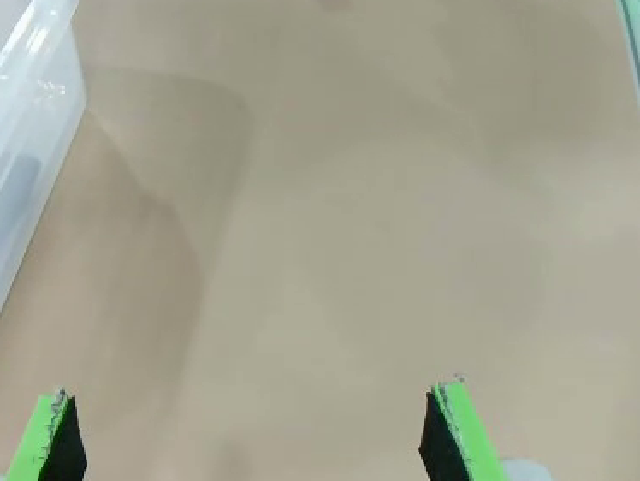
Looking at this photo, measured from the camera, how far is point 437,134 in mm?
380

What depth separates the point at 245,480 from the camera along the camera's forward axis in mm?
282

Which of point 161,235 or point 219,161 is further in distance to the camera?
point 219,161

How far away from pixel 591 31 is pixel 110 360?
0.412 m

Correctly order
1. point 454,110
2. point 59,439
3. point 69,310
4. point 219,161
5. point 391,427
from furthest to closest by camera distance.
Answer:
point 454,110 → point 219,161 → point 69,310 → point 391,427 → point 59,439

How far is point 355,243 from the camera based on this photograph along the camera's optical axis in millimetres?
343

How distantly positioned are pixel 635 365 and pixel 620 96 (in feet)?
0.646

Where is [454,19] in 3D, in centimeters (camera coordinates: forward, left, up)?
(42.9, -10.1, 16.0)

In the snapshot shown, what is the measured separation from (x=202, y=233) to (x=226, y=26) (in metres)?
0.166

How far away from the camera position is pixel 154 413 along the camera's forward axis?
0.294 m

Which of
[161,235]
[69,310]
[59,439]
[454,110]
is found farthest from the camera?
[454,110]

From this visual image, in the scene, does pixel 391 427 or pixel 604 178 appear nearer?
pixel 391 427

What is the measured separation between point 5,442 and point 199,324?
4.79 inches

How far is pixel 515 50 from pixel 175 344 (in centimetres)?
30.7

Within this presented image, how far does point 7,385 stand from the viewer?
0.967ft

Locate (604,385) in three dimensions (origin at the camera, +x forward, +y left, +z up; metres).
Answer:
(0.308, -0.156, -0.079)

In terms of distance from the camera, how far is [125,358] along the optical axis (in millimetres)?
306

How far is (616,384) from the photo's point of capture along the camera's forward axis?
0.309 metres

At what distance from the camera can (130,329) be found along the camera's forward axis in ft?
1.028

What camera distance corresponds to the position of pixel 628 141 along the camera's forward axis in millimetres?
386

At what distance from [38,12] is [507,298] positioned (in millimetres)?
285

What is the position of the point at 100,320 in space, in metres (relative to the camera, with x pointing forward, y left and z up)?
(0.315, 0.117, -0.044)
